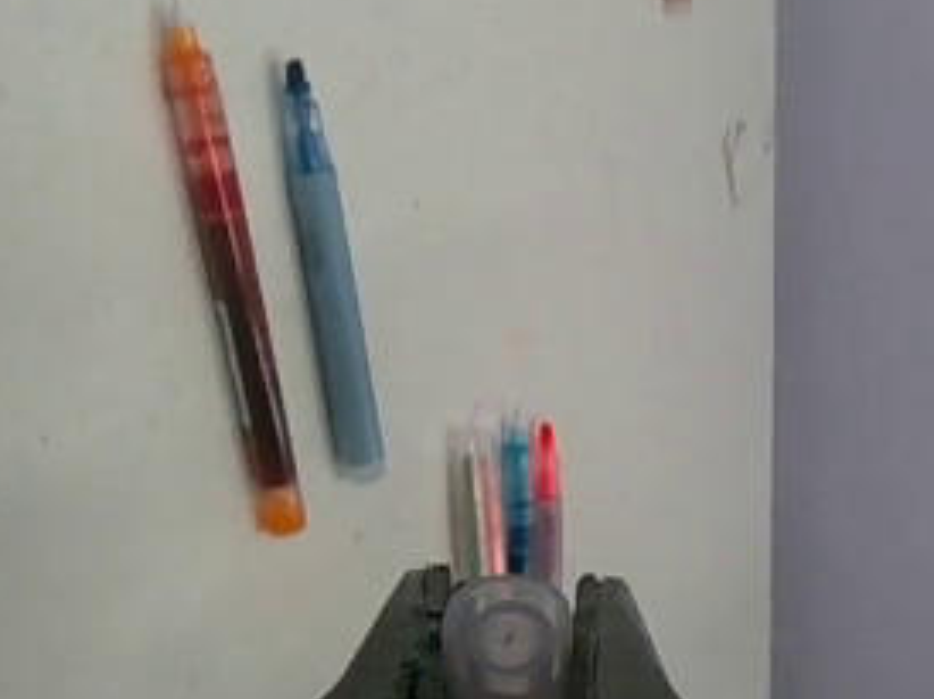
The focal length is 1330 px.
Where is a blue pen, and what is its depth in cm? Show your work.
Position in the image: (315, 185)
Edges: (292, 62), (364, 479)
Span in pixels = √((364 − 292)² + (479 − 62)²) = 423 px
True span ≈ 10.4 cm
Distance = focal length × true span / span in pixels = 1330 × 10.4 / 423 = 32.7 cm
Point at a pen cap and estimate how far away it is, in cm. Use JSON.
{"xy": [502, 635], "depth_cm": 12.8}
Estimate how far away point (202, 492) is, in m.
0.285
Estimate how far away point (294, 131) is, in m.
0.306
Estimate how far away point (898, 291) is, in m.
0.786
